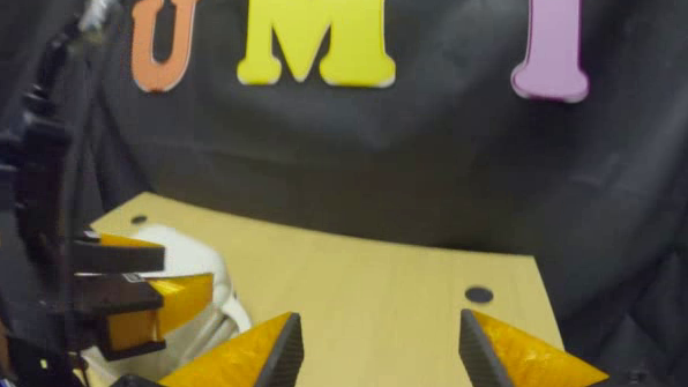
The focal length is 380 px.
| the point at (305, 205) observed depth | 33.9 in |
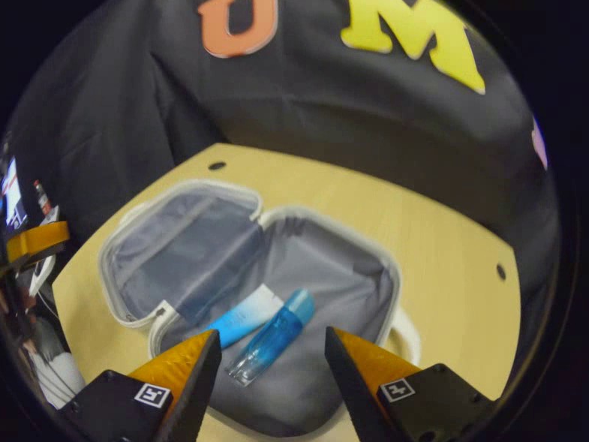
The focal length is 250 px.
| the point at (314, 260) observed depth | 13.9 in |
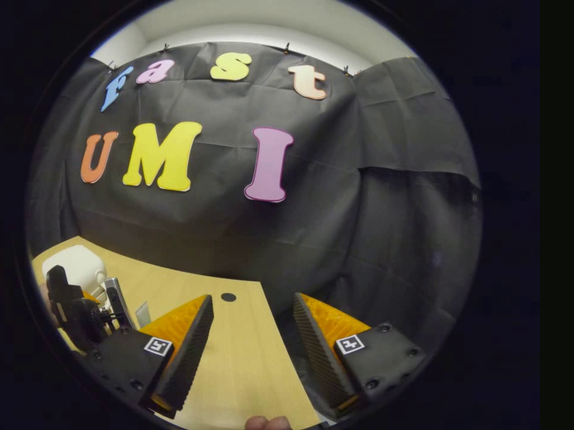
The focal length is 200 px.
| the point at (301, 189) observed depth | 32.8 in |
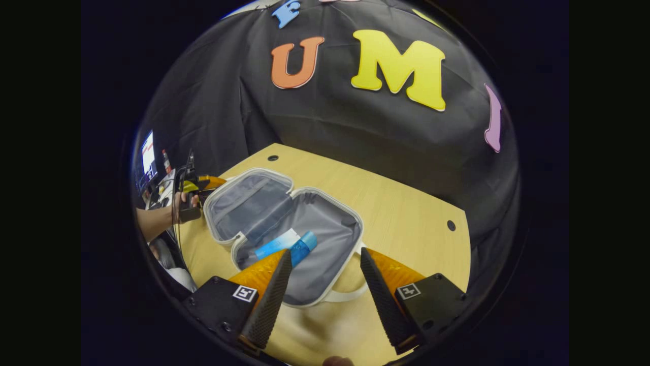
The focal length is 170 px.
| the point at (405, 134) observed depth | 21.3 in |
